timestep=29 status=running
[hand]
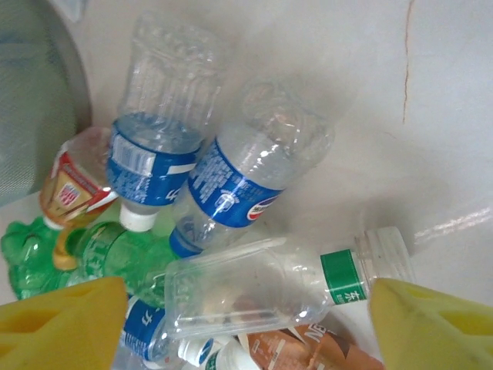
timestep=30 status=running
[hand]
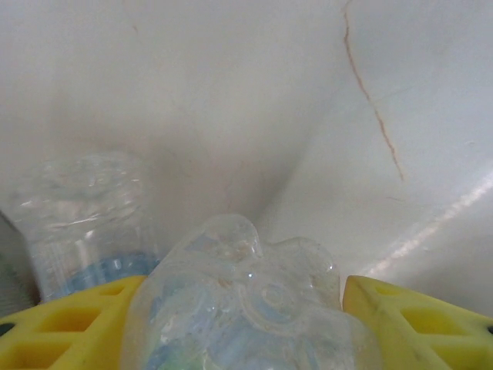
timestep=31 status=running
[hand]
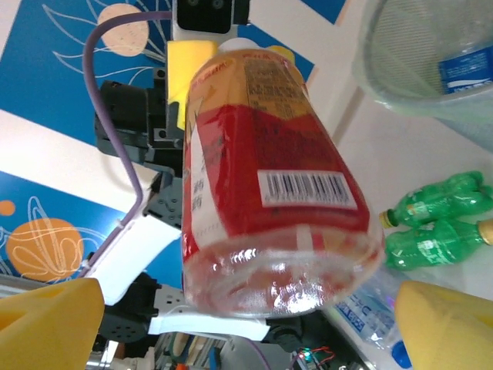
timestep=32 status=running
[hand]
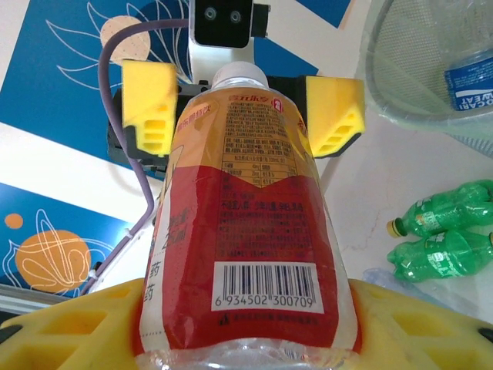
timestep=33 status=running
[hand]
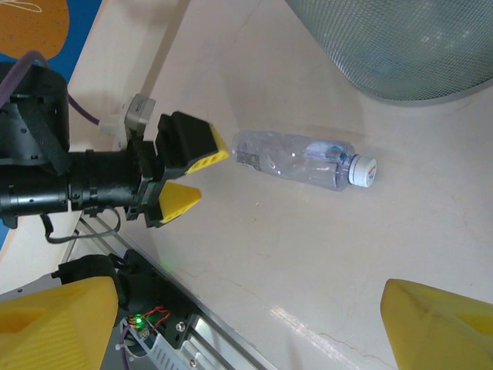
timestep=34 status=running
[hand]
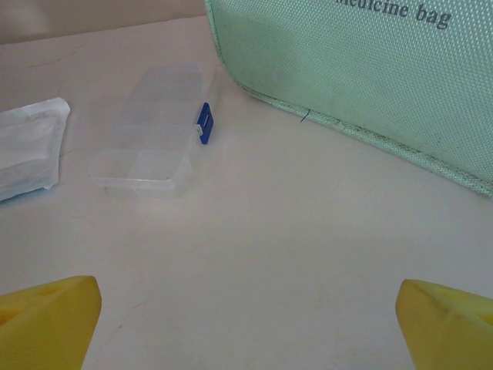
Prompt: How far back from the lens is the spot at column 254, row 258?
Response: Depth: 16.3cm.

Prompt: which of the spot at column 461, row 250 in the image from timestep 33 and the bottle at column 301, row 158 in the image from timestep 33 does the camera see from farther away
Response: The bottle at column 301, row 158 in the image from timestep 33 lies farther out.

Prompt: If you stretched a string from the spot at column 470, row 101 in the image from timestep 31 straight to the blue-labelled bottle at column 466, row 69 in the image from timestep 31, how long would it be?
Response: Roughly 15.3cm in a straight line.

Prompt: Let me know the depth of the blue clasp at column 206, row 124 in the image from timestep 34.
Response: The depth is 22.1cm.

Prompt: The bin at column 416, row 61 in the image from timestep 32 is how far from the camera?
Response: Roughly 32.9cm.

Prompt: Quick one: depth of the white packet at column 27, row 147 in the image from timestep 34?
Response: About 24.2cm from the camera.

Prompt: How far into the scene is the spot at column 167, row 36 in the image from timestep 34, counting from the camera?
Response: That's 34.5cm.

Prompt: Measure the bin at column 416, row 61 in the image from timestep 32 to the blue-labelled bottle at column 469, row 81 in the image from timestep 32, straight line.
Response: Best guess: 5.6cm.

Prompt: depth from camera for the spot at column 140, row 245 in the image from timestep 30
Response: Depth: 19.6cm.

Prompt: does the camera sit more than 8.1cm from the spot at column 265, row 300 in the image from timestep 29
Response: Yes

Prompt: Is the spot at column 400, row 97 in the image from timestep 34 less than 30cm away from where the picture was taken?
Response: Yes

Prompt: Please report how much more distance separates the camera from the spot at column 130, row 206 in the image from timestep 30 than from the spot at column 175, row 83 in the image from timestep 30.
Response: 4.1cm more distance.

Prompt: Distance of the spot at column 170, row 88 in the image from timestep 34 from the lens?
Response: The camera is 27.2cm from the spot at column 170, row 88 in the image from timestep 34.

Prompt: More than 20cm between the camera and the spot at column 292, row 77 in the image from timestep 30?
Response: No

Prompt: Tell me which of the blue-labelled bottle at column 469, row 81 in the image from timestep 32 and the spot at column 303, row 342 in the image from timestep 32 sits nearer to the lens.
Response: It looks like the spot at column 303, row 342 in the image from timestep 32 is nearer.

